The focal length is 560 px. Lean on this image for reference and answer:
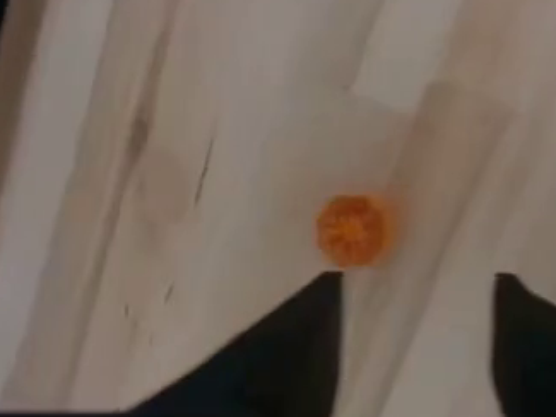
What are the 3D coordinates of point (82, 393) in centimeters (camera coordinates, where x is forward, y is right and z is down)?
(22.5, -7.3, 7.1)

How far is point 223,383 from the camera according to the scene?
0.212 ft

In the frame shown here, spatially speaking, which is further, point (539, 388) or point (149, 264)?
point (149, 264)

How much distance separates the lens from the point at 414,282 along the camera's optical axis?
0.172 meters

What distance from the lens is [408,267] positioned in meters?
0.173

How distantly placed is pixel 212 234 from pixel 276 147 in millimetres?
38

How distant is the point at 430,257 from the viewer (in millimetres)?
170

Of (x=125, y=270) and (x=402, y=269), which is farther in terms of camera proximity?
(x=125, y=270)

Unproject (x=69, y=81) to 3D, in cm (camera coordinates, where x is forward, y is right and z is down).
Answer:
(21.1, -7.3, -4.5)

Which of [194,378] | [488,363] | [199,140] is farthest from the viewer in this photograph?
[199,140]

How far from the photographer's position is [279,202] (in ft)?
0.612

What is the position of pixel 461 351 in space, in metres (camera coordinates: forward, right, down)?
(0.169, 0.058, 0.045)

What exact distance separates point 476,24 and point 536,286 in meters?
0.081

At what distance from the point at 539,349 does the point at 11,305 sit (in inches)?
8.30

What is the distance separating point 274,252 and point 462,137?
0.072 metres

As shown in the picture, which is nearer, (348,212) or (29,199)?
(348,212)

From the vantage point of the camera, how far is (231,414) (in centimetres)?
5.8

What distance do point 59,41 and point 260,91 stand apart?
0.079 m

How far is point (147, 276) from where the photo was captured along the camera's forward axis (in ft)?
0.683

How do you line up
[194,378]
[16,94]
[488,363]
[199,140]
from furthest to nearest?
[16,94] > [199,140] > [488,363] > [194,378]

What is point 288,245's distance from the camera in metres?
0.187

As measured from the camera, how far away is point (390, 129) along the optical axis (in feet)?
0.557

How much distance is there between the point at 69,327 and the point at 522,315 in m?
0.186
